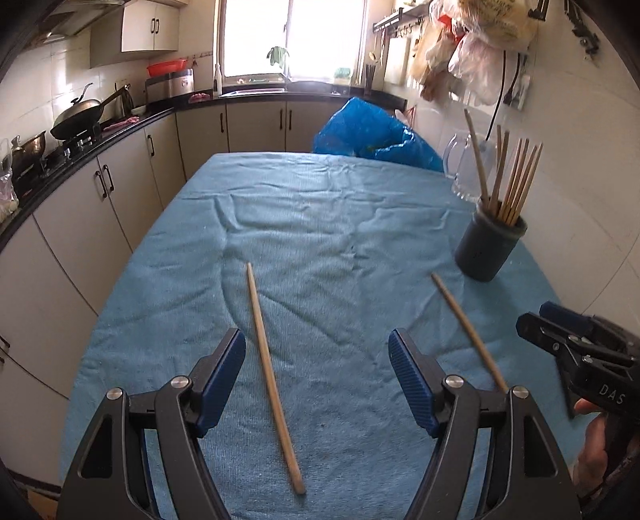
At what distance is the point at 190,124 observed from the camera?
1.21 metres

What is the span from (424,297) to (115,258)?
1192 millimetres

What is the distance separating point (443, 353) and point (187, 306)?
0.27m

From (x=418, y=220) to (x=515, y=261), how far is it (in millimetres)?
207

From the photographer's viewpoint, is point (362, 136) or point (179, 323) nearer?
point (179, 323)

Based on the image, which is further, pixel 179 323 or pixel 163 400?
pixel 179 323

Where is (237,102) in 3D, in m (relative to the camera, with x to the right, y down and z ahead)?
(-0.473, -0.976, 1.159)

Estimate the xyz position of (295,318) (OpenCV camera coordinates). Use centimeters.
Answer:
(-2.2, 5.0, 23.9)

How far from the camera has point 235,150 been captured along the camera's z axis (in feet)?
4.54

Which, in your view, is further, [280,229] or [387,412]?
[280,229]

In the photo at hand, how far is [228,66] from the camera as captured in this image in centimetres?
141.5

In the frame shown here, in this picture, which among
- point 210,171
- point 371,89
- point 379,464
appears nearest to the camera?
point 379,464

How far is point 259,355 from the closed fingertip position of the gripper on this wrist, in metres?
0.10

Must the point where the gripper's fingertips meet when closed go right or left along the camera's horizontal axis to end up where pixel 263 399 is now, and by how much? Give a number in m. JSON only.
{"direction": "left", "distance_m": 0.044}

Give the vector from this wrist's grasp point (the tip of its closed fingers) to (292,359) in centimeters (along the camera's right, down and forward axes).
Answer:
(-2.2, 4.6, 7.7)

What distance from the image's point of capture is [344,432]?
0.16 m

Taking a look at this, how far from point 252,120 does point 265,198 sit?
1.19 metres

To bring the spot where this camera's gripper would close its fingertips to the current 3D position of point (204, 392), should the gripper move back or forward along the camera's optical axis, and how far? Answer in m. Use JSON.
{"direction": "back", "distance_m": 0.062}

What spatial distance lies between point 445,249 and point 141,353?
41.6 centimetres

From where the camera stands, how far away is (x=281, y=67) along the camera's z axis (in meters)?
1.28

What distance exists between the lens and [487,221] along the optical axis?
252 mm

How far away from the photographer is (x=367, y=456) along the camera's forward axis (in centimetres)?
14.7

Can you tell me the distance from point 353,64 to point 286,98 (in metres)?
0.83

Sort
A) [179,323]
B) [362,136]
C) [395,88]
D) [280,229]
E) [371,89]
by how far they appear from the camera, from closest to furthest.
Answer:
[179,323] < [280,229] < [362,136] < [395,88] < [371,89]

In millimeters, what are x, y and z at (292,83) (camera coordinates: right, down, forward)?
(-165, -1185, 1255)

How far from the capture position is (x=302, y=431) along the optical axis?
0.529ft

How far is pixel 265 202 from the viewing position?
38.6 cm
